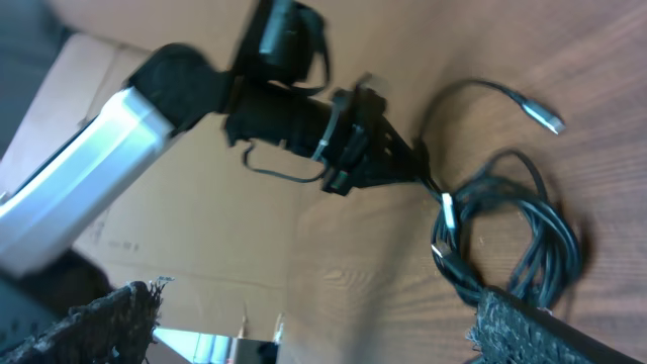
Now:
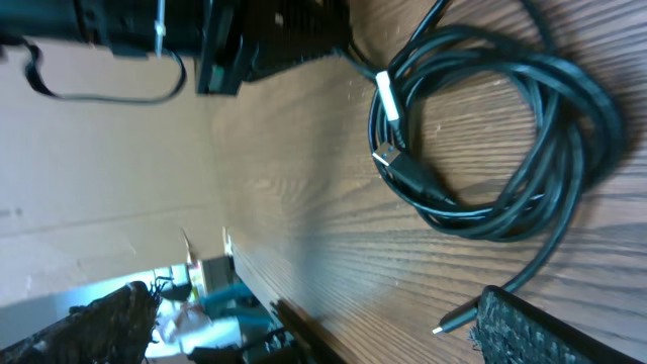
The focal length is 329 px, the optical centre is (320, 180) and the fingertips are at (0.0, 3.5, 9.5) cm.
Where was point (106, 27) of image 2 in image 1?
[297, 139]
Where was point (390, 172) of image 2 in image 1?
[442, 262]
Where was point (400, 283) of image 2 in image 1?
out of view
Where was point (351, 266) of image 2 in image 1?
[398, 353]
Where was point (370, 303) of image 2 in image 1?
out of view
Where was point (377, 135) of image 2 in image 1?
[437, 235]
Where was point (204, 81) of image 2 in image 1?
[330, 181]
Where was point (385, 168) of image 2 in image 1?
[439, 258]
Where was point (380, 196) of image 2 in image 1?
[434, 289]
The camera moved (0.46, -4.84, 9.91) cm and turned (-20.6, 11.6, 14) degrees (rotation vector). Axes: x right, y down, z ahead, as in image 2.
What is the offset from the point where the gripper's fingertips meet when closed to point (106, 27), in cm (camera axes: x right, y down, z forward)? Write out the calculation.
Match in image 1: (297, 139)
Lens distortion: small
With the camera's turn undone = (297, 139) rotated by (20.6, -11.6, -14) degrees = (194, 21)
Shift in x = 194 − 106 = 88 px
Pixels from centre = 194 − 320 = -126 px
Depth = (focal length × move right − pixels from centre × move ahead) / shift = (329 × 0.46 − (-126) × 9.91) / 88 = (151.34 − (-1248.66)) / 88 = 1400 / 88 = 15.9 cm
Right of the camera ≈ -10.5 cm
Down from the camera ≈ -7.5 cm
Offset = (right, down, depth) − fingertips = (-10.5, -7.5, 15.9) − (0.0, 3.5, 9.5) = (-10.5, -11.0, 6.4) cm
Between the fingers? no
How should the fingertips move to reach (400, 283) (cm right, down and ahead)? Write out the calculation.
Match in image 1: out of view, so can't triangulate
Depth ≈ 24.6 cm
Right of the camera = (x − centre x) × depth / focal length = (400 − 320) × 24.6 / 329 = 6.0 cm
Down from the camera = (y − centre y) × depth / focal length = (283 − 180) × 24.6 / 329 = 7.7 cm
Offset = (right, down, depth) − fingertips = (6.0, 7.7, 24.6) − (0.0, 3.5, 9.5) = (6.0, 4.2, 15.1) cm
Between the fingers? no
